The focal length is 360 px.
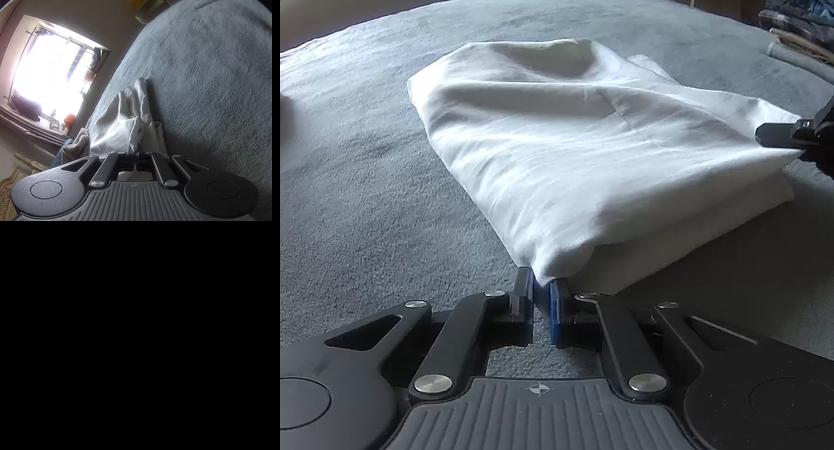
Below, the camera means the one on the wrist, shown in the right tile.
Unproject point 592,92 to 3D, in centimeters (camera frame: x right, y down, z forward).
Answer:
(2.3, -8.3, 21.5)

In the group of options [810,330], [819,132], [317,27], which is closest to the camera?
[810,330]

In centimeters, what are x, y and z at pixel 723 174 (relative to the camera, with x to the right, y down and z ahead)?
(8.2, -2.3, 16.4)

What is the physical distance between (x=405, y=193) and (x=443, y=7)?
754 mm

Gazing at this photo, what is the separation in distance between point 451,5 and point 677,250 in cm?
87.5

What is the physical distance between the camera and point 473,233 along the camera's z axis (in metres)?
0.20

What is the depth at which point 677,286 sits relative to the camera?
0.563 ft

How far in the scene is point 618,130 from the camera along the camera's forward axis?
0.20m

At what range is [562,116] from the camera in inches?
8.37

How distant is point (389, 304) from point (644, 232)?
0.428 feet

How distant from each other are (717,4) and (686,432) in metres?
1.67

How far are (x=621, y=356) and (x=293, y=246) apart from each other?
0.737ft

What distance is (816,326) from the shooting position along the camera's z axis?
0.15 m

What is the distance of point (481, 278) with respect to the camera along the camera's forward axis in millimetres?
182

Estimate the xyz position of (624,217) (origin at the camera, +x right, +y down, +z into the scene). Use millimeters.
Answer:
(27, -3, 145)

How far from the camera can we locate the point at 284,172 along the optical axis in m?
0.26

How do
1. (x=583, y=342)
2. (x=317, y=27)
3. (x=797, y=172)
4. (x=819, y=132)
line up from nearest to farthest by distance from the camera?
(x=583, y=342) < (x=819, y=132) < (x=797, y=172) < (x=317, y=27)

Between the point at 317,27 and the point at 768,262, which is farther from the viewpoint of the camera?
the point at 317,27

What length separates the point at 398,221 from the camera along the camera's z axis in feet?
0.69

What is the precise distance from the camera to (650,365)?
0.07 metres

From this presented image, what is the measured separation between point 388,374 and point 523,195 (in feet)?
0.35

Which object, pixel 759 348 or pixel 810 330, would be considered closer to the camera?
pixel 759 348

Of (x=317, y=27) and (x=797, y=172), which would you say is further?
(x=317, y=27)
